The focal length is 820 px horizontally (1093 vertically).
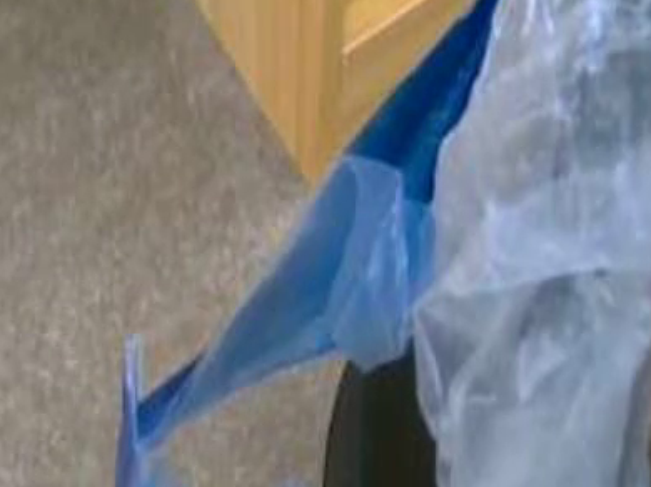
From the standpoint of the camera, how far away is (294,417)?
18.22 inches

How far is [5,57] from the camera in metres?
0.557

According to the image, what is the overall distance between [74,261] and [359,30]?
0.199 meters

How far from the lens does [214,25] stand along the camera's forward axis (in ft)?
1.865

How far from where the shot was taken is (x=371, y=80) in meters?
0.487

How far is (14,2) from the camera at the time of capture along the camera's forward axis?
1.883 feet

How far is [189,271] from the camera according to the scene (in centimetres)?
50.3

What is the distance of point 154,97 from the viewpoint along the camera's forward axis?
55.0cm

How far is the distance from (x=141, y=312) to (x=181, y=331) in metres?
0.025

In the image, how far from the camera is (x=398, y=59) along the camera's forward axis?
488 mm

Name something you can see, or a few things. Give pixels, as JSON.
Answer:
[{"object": "clear bag", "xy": [563, 296]}]

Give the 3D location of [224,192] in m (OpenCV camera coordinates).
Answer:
(-0.062, -0.023, 0.525)

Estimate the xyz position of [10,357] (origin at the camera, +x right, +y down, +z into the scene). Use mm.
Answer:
(-178, 50, 476)
